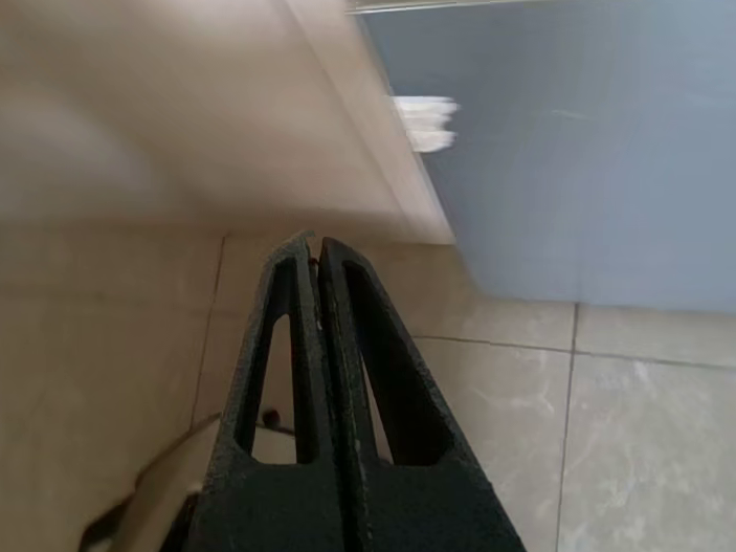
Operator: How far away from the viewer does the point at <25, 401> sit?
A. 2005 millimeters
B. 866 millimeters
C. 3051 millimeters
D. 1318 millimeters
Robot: D. 1318 millimeters
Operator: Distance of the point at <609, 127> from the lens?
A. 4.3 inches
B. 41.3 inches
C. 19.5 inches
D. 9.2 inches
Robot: C. 19.5 inches
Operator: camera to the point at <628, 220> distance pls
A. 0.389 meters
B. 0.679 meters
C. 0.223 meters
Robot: B. 0.679 meters
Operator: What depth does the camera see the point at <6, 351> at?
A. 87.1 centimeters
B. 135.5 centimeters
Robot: B. 135.5 centimeters
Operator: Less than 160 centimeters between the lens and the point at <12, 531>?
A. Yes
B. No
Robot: A. Yes
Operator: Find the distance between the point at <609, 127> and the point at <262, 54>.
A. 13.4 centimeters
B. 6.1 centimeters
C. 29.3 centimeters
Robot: C. 29.3 centimeters
